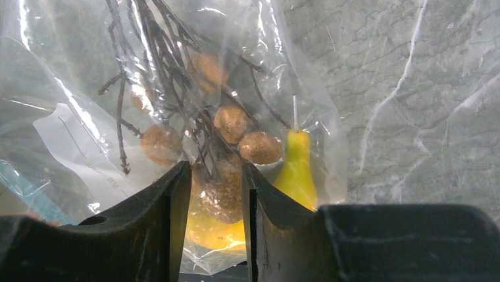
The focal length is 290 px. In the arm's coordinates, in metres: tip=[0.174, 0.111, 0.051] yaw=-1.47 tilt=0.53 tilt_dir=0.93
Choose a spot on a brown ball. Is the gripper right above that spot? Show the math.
Brown ball: at (224, 194)
Where the gripper would land: (225, 156)
Gap right in the picture ≈ 0.003 m
Gap up in the picture ≈ -0.019 m
Picture right, in the arm's axes = (cos(yaw), sin(yaw)) = (cos(-1.47), sin(-1.47)) = (0.101, -0.995)
Picture up, in the arm's axes = (-sin(yaw), cos(yaw)) = (0.995, 0.101)
Move = gap right × picture right + gap up × picture up = 0.003 × (0.101, -0.995) + (-0.019) × (0.995, 0.101) = (-0.019, -0.005) m
Target = tip + move = (0.174, 0.111) + (-0.019, -0.005) = (0.155, 0.106) m
Length of the move = √((-0.019)² + (-0.005)²) = 0.01965 m
Lined up (within 0.02 m)? 0.01965 < 0.02, so yes
